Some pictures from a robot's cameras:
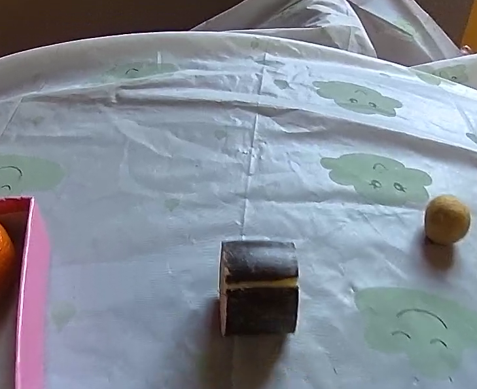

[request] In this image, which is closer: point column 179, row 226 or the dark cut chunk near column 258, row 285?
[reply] The dark cut chunk near column 258, row 285.
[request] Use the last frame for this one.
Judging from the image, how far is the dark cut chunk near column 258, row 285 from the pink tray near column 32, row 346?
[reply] 83 mm.
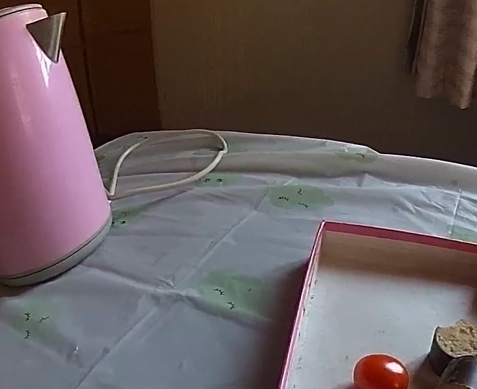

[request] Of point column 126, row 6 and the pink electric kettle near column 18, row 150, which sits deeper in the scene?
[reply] Point column 126, row 6.
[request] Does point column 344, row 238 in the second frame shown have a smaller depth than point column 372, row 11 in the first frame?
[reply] Yes.
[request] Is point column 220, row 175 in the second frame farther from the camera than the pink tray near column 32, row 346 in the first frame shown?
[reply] Yes.
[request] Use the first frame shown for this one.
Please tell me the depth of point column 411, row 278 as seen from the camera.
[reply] 172 mm.
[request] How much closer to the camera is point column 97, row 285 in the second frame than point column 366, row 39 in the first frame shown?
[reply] 169 mm.
